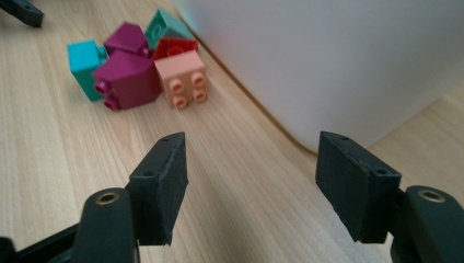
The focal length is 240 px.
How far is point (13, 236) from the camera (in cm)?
13.0
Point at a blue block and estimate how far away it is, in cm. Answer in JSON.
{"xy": [88, 54], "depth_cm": 16.9}
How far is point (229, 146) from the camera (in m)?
0.170
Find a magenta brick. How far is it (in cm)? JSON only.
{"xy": [128, 41], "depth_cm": 18.0}
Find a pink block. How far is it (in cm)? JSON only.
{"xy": [181, 68], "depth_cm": 16.5}
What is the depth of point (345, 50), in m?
0.101
